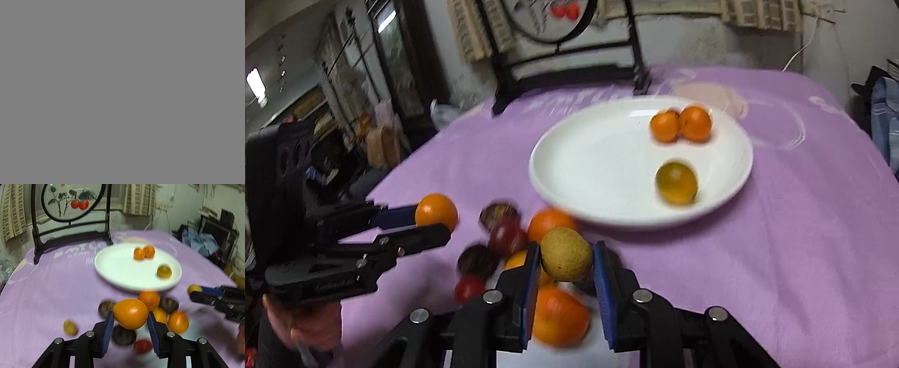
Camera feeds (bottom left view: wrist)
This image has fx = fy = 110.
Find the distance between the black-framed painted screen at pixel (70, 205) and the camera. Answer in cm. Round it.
About 30 cm from the camera.

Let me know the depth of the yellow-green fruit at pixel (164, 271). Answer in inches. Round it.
About 11 in from the camera.

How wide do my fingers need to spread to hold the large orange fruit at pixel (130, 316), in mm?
About 34 mm.

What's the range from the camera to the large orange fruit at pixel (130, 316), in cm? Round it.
Looks like 10 cm.

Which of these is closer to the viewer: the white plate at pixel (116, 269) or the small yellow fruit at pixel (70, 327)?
The small yellow fruit is closer to the camera.

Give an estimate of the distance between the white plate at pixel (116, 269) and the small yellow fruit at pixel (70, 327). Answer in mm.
Straight line: 205 mm.

